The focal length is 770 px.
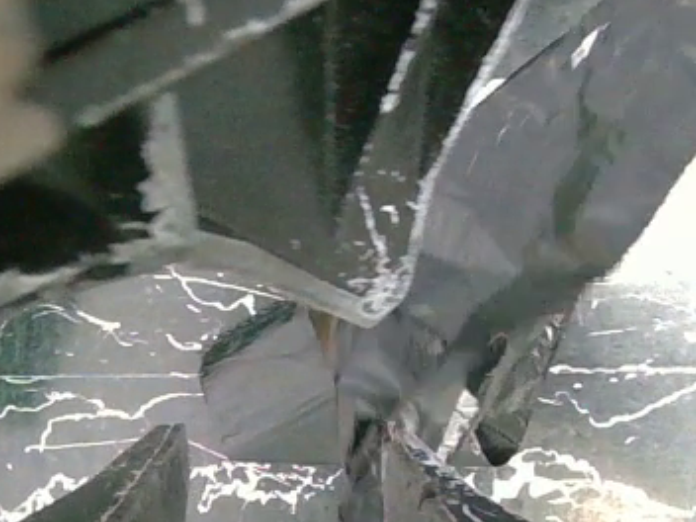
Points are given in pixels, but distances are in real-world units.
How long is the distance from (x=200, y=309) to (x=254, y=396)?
54 mm

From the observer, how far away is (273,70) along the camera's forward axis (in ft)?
0.279

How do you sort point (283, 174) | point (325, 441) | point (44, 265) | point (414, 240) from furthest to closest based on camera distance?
point (325, 441) > point (414, 240) > point (283, 174) > point (44, 265)

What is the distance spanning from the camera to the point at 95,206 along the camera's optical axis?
62 mm

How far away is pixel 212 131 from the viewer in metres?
0.080

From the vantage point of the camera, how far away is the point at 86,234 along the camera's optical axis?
61 millimetres

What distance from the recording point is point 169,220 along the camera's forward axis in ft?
0.229

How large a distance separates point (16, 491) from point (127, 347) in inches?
4.72

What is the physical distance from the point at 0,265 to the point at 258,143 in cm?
3.9

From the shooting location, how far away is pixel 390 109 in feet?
0.345

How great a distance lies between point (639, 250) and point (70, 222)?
0.321 m

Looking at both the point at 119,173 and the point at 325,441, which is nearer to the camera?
the point at 119,173

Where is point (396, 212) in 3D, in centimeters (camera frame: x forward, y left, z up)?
(12.4, -0.7, 0.7)

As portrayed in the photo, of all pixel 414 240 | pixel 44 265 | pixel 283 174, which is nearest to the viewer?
pixel 44 265

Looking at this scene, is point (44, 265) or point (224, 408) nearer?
point (44, 265)

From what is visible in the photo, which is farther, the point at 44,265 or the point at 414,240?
the point at 414,240

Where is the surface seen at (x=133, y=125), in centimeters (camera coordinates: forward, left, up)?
(6.1, 1.7, 1.1)

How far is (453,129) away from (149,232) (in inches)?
2.59

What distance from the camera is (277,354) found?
1.274ft

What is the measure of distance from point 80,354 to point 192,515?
11.0cm

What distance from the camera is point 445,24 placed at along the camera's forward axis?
0.110 metres

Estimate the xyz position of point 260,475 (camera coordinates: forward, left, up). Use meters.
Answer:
(0.392, 0.046, -0.112)

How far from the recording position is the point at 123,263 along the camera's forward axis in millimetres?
66
